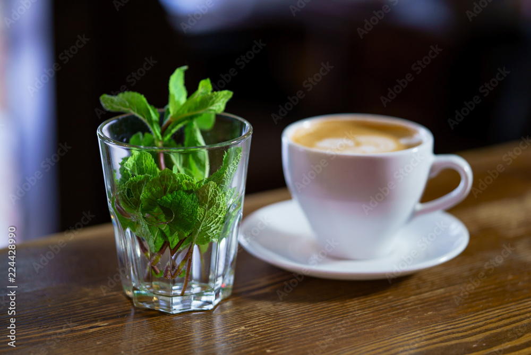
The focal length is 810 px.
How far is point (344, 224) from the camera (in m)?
0.49
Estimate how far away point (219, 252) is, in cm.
44.6
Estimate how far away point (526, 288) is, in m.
0.46
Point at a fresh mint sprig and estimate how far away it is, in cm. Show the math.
Location: (173, 177)
Edge pixels: (177, 69), (181, 294)
Size in pixels = √((181 - 177)² + (294 - 69)²) = 225 px
Actual size ≈ 11.8 cm
Depth = focal length · actual size / size in pixels = 810 · 11.8 / 225 = 42.5 cm
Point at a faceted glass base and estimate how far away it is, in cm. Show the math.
Location: (181, 301)
Edge pixels: (133, 302), (229, 295)
Size in pixels = √((229 - 133)² + (302 - 295)²) = 96 px
Actual size ≈ 5.3 cm
Depth = focal length · actual size / size in pixels = 810 · 5.3 / 96 = 44.7 cm
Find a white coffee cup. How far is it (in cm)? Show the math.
Location: (366, 188)
Edge pixels: (290, 190), (471, 184)
Size in pixels = √((471 - 290)² + (190 - 184)²) = 181 px
Actual size ≈ 10.9 cm
Depth = focal length · actual size / size in pixels = 810 · 10.9 / 181 = 48.8 cm
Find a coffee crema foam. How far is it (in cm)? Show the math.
Location: (356, 136)
Edge pixels: (292, 135), (421, 139)
Size in pixels = √((421 - 292)² + (139 - 135)²) = 129 px
Actual size ≈ 8.4 cm
Depth = focal length · actual size / size in pixels = 810 · 8.4 / 129 = 52.7 cm
